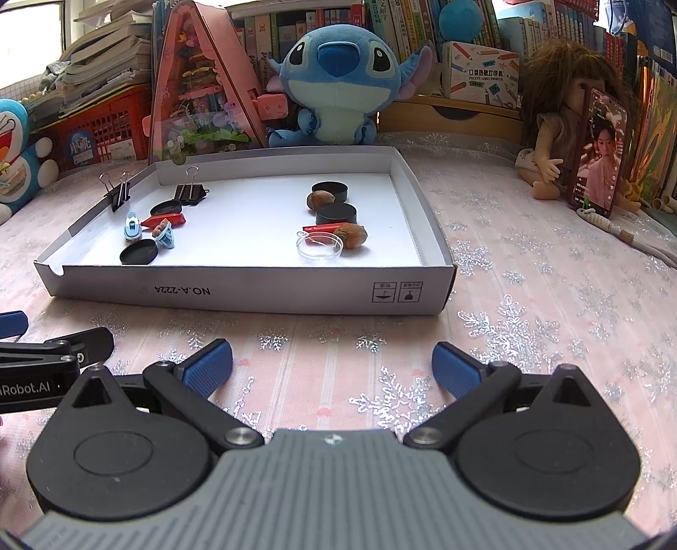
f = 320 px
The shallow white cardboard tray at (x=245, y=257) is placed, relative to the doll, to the left in this shot.
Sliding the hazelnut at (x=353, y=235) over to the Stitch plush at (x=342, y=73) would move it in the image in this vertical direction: up.
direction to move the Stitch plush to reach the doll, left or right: right
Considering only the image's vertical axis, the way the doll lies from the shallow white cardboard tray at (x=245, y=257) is up.
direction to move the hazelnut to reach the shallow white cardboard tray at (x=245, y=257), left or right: left
